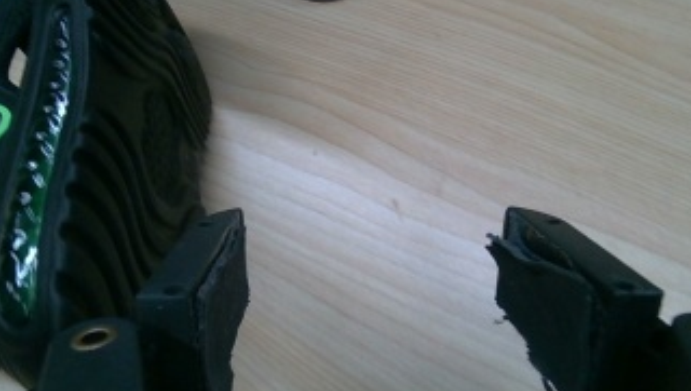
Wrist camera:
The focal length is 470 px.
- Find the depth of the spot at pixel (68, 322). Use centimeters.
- Roughly 9.6 centimeters.
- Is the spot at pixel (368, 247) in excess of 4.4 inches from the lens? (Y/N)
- Y
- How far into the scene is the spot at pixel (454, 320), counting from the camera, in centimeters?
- I'd say 15.7 centimeters.
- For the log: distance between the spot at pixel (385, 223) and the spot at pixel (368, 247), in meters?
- Roughly 0.012 meters in a straight line.
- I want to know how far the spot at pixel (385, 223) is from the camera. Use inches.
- About 7.0 inches.
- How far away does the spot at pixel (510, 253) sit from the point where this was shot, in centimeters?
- Somewhere near 9.5 centimeters.
